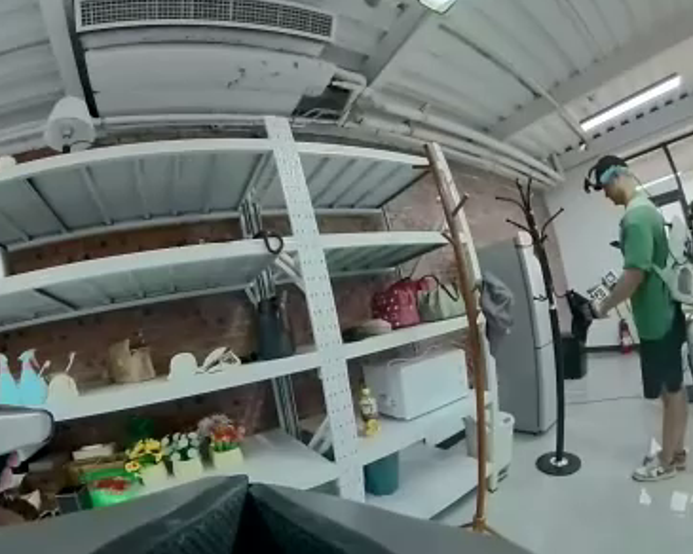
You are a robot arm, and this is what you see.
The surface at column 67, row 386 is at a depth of 56.8 cm.
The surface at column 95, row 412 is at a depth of 53.0 cm.
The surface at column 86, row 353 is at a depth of 98.3 cm.
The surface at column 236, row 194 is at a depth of 138.9 cm.
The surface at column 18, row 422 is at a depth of 9.4 cm.
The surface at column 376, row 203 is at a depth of 203.6 cm.
